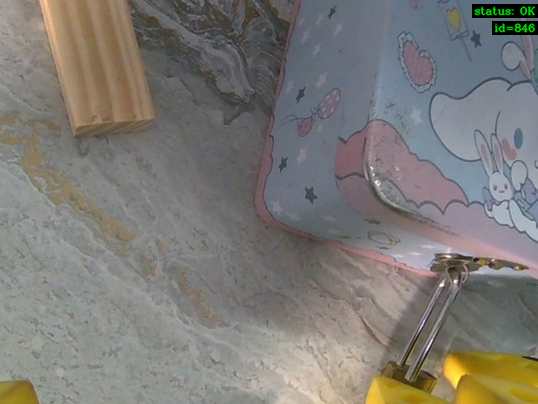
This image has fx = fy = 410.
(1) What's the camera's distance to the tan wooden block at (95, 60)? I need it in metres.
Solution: 0.15 m
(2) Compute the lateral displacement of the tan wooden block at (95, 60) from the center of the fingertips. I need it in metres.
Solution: 0.05 m to the left
